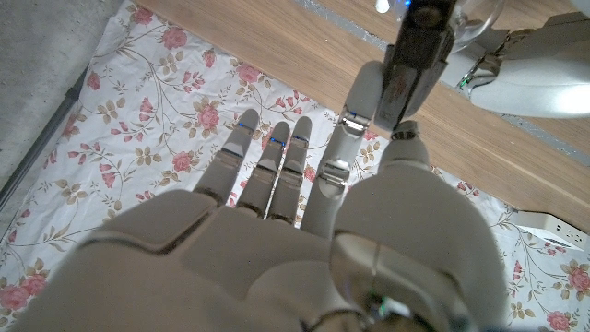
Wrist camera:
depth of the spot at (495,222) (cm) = 61.2
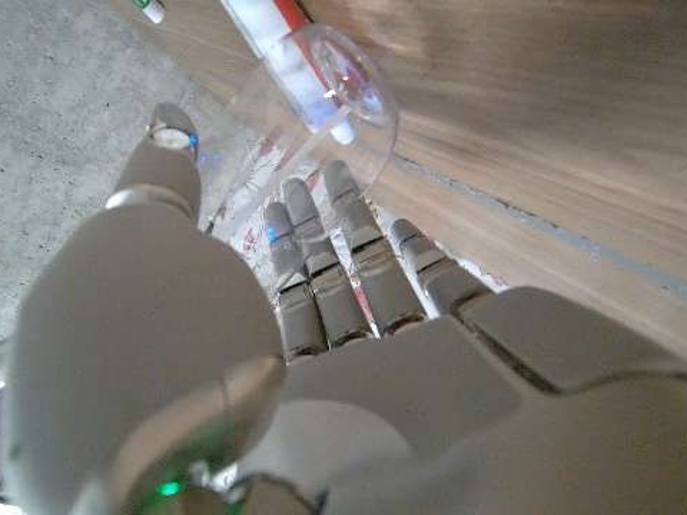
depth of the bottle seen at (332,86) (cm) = 12.1
